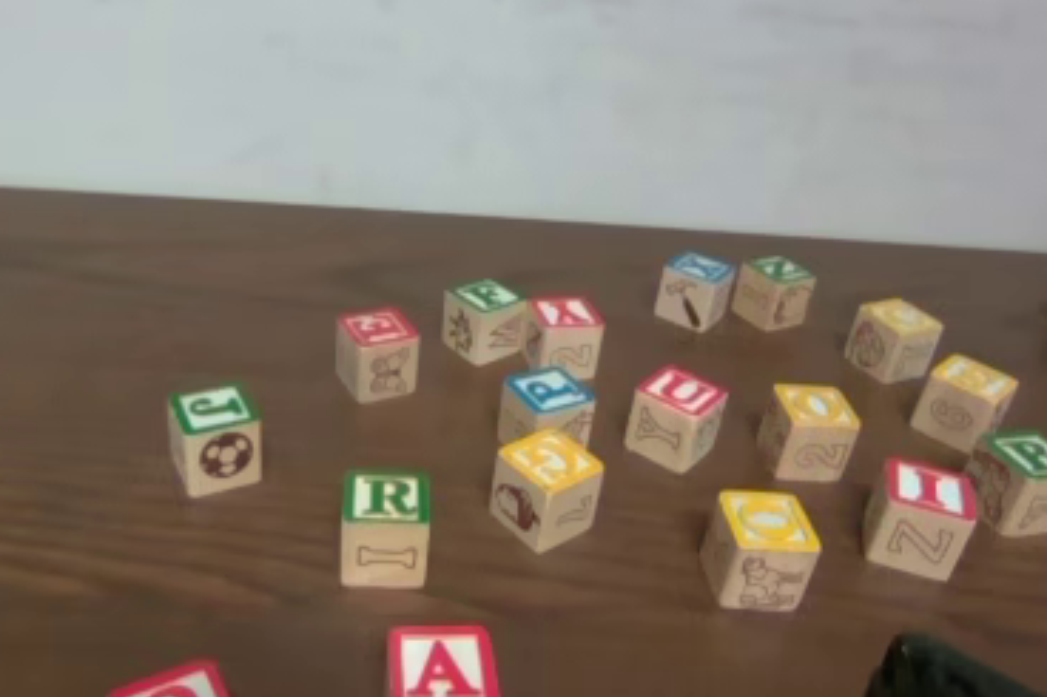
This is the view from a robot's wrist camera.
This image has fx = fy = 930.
The width across the cube at (758, 556) works out to 4.0 cm.
The estimated depth of the cube at (758, 556) from the camera is 31.6 cm.
